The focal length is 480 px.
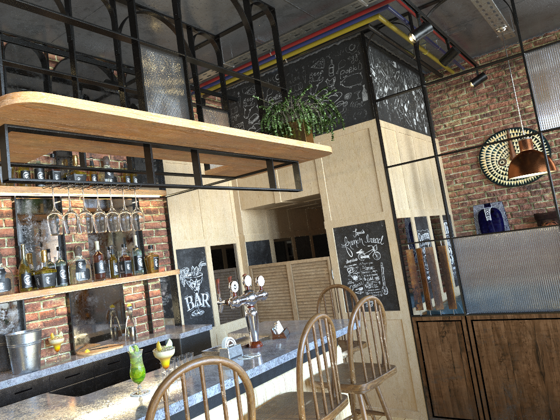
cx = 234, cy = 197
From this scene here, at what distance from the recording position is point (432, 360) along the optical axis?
152 inches

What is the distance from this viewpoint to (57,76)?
2.78m

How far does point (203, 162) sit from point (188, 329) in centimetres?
156

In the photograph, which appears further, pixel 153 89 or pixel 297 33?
pixel 297 33

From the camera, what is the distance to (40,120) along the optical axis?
73.8 inches

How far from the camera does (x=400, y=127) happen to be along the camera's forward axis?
182 inches

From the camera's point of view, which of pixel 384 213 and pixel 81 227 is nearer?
pixel 81 227

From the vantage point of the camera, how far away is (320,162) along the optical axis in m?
4.52

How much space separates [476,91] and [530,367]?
307cm

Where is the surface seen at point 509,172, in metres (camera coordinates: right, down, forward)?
(2.37, -0.22, 4.15)

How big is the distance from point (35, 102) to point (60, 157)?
6.84 ft

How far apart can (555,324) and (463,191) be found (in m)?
2.26

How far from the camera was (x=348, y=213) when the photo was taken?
171 inches

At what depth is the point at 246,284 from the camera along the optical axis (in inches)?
112

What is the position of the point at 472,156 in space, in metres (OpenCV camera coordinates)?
(2.63, -0.46, 5.32)

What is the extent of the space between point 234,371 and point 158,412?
38 cm

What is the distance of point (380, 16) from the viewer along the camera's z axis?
3.82 meters

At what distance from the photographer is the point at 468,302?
3.72 metres

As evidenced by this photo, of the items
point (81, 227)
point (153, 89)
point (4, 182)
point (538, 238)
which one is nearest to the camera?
point (4, 182)

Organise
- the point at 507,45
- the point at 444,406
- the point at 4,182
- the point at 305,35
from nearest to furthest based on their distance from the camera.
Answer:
1. the point at 4,182
2. the point at 444,406
3. the point at 305,35
4. the point at 507,45

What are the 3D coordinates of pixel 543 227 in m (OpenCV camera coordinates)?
(2.18, 0.21, 3.39)

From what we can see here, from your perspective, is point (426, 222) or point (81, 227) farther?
point (426, 222)

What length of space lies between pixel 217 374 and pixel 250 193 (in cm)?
293
